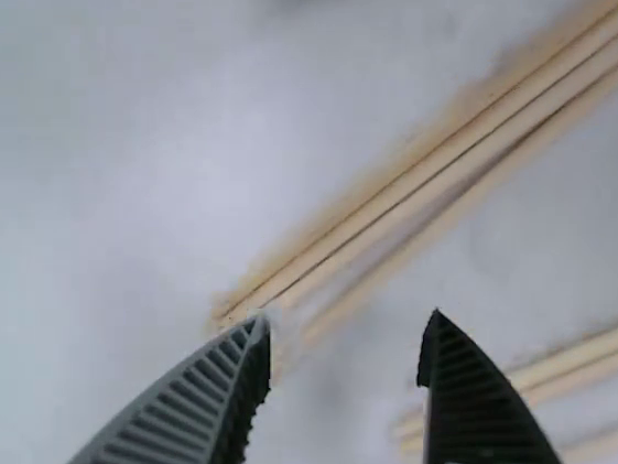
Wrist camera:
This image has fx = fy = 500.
Estimate how far from the lens the point at (x=219, y=441) is. [centimeters] Answer: 9 cm
Give me the depth of the point at (x=401, y=181). [centimeters] Answer: 15 cm
distance the point at (x=177, y=351) and the point at (x=219, y=441)
[centimeters] Answer: 11 cm
